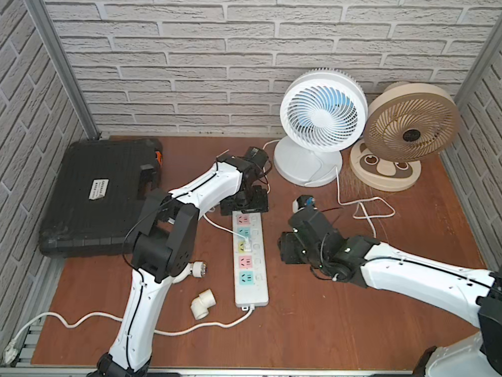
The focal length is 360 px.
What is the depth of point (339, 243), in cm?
66.0
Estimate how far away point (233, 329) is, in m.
0.839
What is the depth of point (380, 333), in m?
0.839
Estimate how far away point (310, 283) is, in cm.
91.0
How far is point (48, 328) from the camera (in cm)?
84.1
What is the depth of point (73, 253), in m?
0.909
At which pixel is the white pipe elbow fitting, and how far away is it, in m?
(201, 306), 0.844 m
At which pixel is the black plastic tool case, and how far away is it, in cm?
(103, 193), 98.3 cm
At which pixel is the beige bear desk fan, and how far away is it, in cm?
(407, 125), 92.2 cm
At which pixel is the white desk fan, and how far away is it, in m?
(322, 111), 0.908 m
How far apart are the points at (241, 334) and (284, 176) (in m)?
0.468
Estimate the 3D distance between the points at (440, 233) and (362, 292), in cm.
30.4
